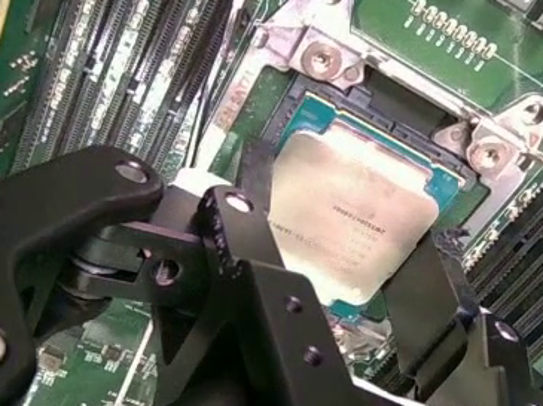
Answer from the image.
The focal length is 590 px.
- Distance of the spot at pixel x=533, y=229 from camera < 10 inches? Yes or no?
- Yes
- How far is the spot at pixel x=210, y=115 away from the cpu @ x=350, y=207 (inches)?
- Approximately 1.6 inches
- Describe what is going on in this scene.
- A black gripper is reaching over a green circuit board, with its fingers on either side of a processor that has a silvery metal lid. Metal brackets with screws are near the processor, and rows of long dark slots run along the side of the board.
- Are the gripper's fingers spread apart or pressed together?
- The gripper's fingers are spread apart, with the chip between them.
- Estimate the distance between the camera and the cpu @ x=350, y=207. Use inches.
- Approximately 5.7 inches
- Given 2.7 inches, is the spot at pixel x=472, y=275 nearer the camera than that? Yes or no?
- No
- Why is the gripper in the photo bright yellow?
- The gripper isn't yellow; it is black.
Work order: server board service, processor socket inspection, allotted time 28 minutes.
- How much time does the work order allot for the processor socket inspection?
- The work order allots 28 minutes for the inspection.
